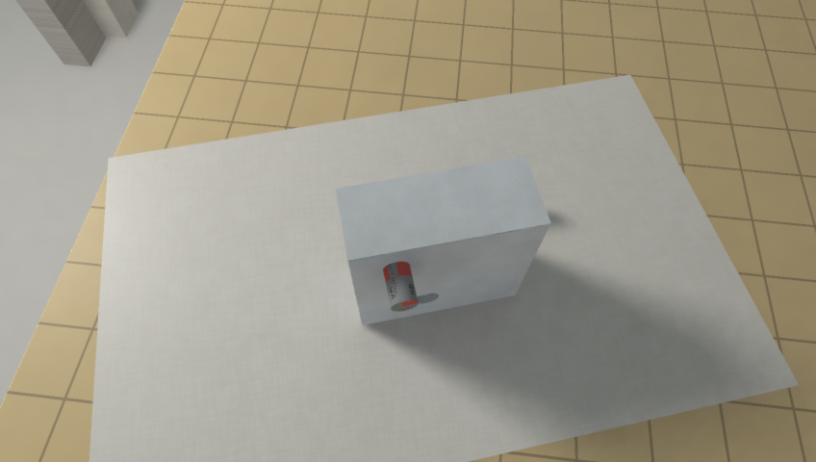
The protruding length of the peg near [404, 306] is 22 millimeters.
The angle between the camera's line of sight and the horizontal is 62°.
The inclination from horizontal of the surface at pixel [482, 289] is 90°.
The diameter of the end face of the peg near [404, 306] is 15 millimeters.
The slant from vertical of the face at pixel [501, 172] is 90°.
